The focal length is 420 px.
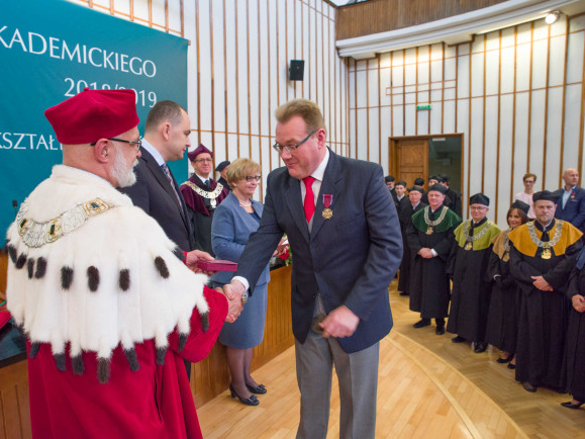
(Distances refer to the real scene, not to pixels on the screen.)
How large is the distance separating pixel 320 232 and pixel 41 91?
347 cm

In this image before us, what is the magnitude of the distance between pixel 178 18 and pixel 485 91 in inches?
242

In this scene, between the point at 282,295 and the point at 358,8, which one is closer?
the point at 282,295

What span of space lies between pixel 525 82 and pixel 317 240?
8.21 metres

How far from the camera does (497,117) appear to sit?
8.42 meters

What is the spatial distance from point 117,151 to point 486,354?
4.17 meters

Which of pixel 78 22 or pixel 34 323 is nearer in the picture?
pixel 34 323

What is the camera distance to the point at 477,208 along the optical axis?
4.23 m

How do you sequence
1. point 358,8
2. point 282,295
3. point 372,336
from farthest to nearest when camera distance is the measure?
1. point 358,8
2. point 282,295
3. point 372,336

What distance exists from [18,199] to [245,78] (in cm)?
425

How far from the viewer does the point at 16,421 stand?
1.60 m

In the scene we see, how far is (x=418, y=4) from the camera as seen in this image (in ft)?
27.8

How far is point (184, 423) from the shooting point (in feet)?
4.03

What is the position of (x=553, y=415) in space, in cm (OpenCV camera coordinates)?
(190, 143, 308)

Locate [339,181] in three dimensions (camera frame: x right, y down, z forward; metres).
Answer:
(0.19, -0.15, 1.64)

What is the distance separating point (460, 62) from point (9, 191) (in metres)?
8.42

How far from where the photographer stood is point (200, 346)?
47.6 inches

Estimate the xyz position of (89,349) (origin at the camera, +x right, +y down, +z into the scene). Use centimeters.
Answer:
(-49, 31, 100)

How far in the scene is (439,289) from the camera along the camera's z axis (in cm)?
475

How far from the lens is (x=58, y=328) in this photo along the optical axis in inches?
39.8

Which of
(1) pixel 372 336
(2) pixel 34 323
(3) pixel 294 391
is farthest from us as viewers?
(3) pixel 294 391

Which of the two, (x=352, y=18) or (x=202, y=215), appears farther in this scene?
(x=352, y=18)

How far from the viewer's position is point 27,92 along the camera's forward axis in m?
3.69
